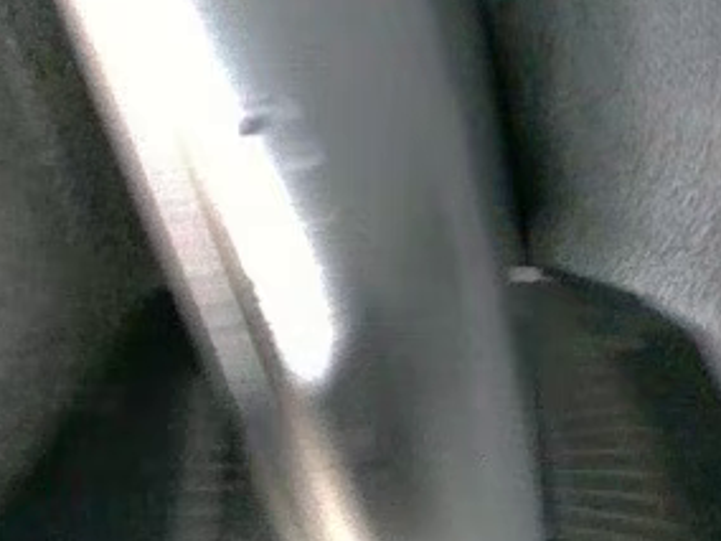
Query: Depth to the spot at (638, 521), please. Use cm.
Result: 7.2
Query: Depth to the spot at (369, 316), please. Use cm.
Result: 7.9
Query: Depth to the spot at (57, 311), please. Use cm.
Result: 8.1
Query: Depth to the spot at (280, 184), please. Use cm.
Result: 7.0
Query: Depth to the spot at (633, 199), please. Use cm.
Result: 11.6
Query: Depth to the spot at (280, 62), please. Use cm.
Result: 7.1
